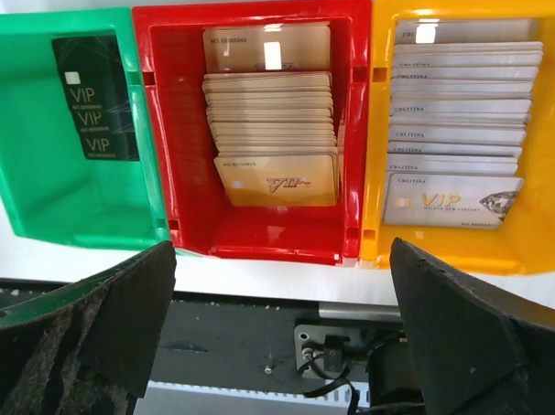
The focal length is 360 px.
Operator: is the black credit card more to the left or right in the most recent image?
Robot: Left.
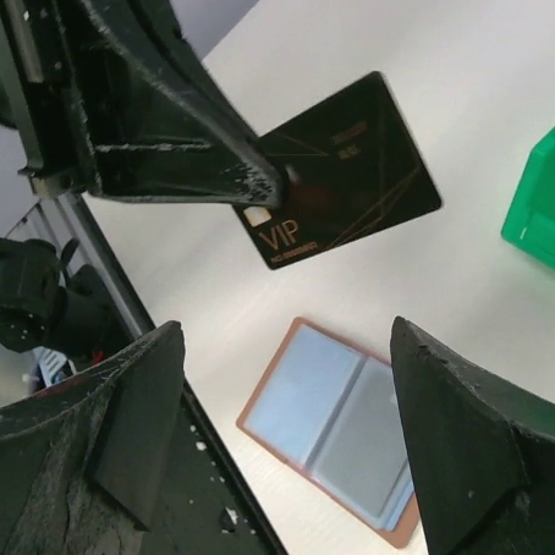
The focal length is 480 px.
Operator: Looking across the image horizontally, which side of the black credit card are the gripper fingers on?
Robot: Left.
